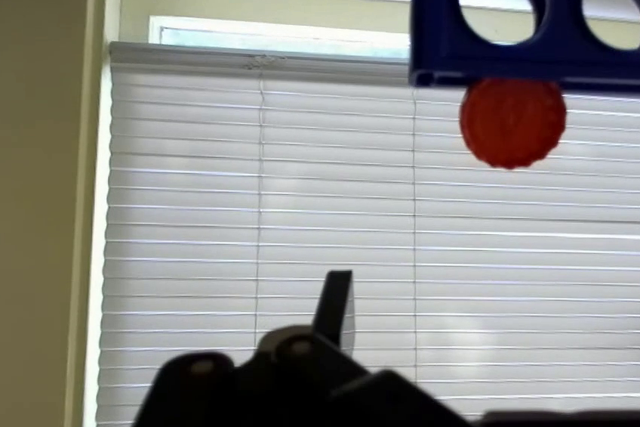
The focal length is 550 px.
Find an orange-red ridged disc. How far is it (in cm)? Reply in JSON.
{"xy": [513, 109], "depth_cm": 16.1}
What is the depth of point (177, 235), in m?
0.668
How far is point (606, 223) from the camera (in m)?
0.749
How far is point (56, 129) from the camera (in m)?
0.643
